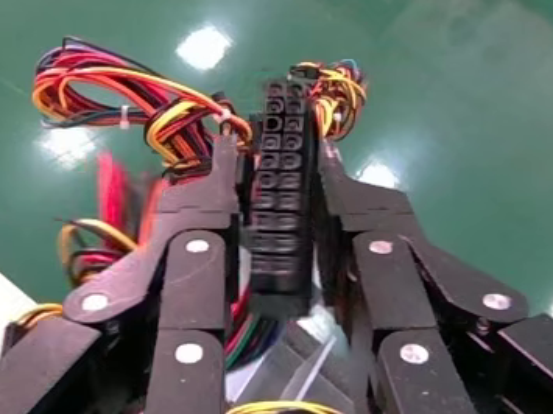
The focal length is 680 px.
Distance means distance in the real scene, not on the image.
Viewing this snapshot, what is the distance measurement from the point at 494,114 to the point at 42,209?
214.3 cm

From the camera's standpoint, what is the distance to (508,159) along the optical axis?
9.537 ft

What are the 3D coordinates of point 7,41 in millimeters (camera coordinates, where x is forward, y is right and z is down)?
(1982, -821, -505)

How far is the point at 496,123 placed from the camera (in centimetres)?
304.4

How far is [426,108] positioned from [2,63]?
1.712 metres

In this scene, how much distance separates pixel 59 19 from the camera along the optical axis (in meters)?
2.149

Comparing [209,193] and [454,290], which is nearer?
[454,290]

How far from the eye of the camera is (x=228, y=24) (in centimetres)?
258.3

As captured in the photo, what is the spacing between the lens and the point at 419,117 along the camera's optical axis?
279.5cm

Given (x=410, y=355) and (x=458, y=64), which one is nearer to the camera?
(x=410, y=355)

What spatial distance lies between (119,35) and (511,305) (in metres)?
2.290

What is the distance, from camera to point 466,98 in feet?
10.092

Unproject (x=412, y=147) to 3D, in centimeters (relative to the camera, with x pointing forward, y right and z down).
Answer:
(263.3, 51.4, -23.4)

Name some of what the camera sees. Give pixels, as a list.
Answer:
- black connector (279, 187)

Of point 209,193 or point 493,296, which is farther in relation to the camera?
point 209,193

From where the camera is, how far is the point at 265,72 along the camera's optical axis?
251.2 centimetres

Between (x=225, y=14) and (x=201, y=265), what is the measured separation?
262.7cm

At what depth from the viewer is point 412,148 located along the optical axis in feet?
8.641
